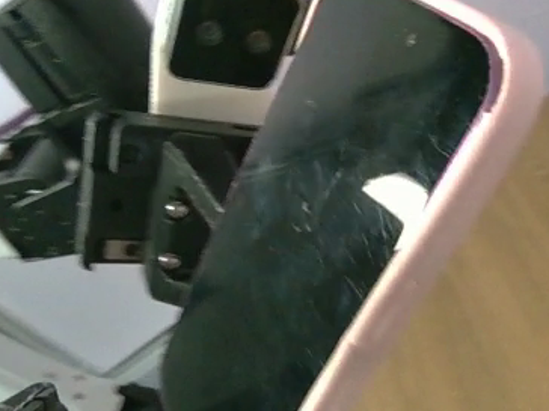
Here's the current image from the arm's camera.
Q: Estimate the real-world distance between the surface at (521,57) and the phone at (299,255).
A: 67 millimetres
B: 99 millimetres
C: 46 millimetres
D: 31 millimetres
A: A
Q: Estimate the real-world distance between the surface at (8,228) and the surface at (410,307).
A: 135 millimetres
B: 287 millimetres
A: B
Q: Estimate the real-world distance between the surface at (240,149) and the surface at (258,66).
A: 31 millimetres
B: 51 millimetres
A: A
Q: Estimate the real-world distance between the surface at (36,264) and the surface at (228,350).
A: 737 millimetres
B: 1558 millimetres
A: A
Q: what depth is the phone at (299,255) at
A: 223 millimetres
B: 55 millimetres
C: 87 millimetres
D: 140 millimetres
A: D
